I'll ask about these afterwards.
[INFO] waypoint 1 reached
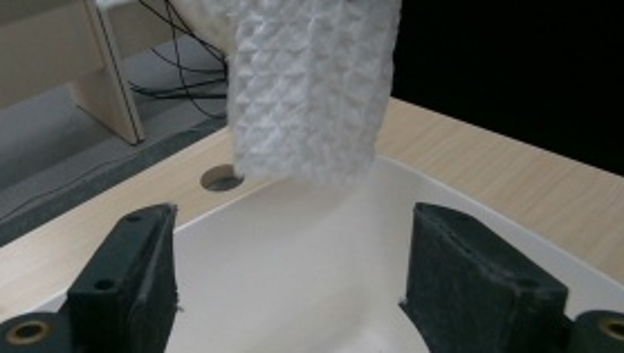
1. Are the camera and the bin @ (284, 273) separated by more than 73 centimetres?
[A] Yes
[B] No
[B]
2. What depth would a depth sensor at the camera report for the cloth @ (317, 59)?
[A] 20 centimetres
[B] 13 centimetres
[A]
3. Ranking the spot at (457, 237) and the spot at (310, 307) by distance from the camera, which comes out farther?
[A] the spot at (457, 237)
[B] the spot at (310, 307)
[B]
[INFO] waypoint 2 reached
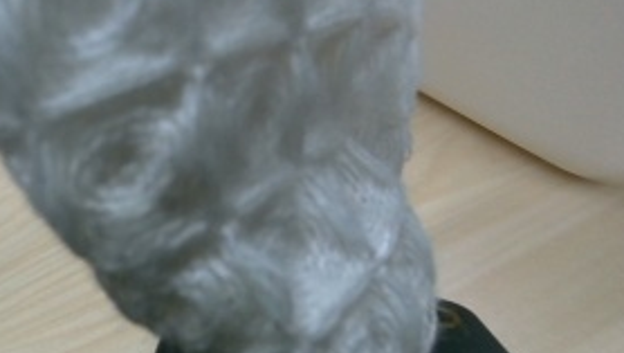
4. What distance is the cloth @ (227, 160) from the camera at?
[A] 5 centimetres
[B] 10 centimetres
[A]
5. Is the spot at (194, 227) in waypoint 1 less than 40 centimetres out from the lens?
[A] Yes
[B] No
[A]
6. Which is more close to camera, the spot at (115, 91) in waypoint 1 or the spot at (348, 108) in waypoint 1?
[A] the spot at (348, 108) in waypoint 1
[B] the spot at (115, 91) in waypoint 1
[A]
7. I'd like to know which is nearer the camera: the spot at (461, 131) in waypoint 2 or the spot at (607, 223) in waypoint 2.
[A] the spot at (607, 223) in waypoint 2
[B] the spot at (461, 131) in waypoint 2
[A]
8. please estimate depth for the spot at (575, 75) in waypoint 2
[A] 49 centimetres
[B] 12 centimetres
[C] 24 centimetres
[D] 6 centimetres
[C]
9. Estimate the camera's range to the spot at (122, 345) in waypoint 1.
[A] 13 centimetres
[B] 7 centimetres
[B]
